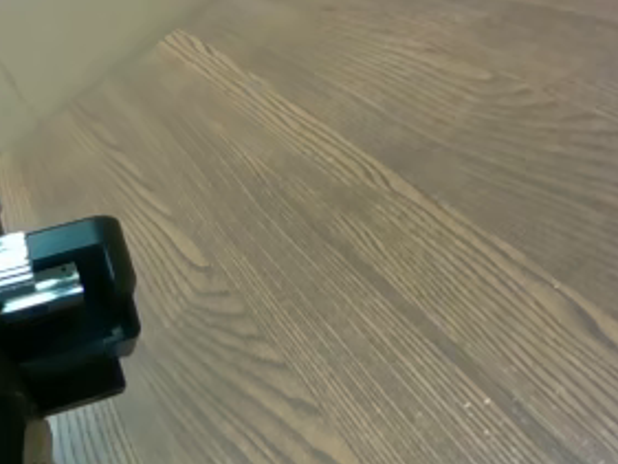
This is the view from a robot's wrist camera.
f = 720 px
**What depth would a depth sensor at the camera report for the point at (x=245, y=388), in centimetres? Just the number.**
48.4

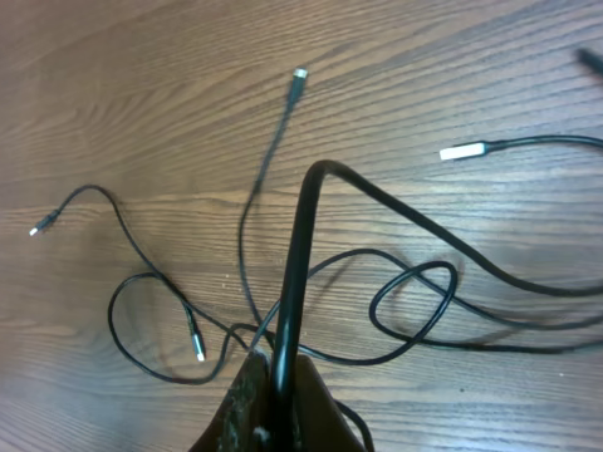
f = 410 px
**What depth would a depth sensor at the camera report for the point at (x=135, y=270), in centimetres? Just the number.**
46.8

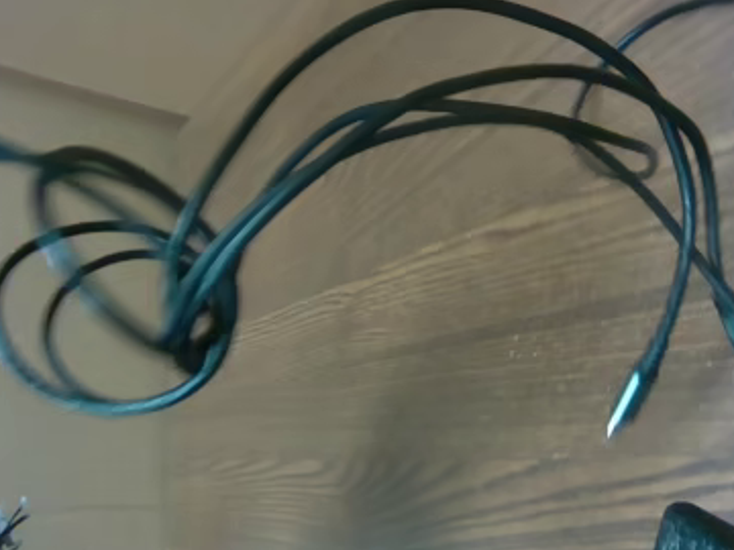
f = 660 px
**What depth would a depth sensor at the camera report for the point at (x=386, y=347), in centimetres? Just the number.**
56.1

